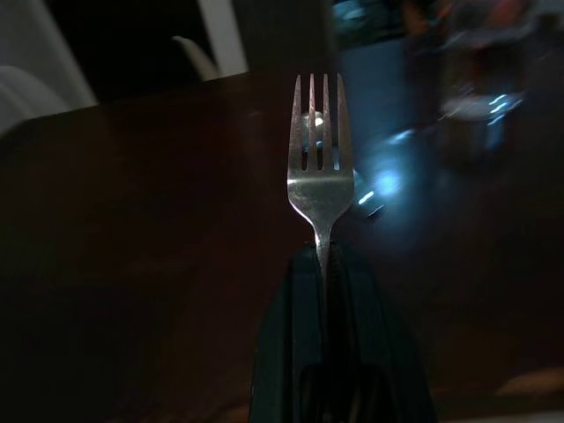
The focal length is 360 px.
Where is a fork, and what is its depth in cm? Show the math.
Position in the image: (320, 193)
Endpoints: (287, 181), (352, 181)
Size in pixels = 352 − 287 = 65 px
True size ≈ 2.3 cm
Depth = focal length × true size / size in pixels = 360 × 2.3 / 65 = 12.7 cm
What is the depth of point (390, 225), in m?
0.264
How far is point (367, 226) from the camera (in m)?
0.268
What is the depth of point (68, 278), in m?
0.307
